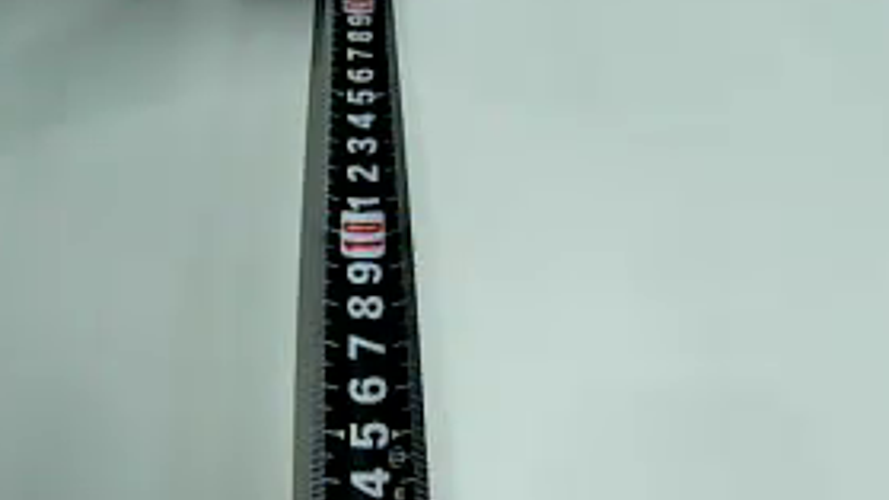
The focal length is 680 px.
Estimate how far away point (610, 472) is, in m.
0.149
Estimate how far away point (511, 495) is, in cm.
14.6
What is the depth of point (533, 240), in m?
0.180
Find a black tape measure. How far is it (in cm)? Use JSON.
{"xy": [368, 457], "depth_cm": 12.7}
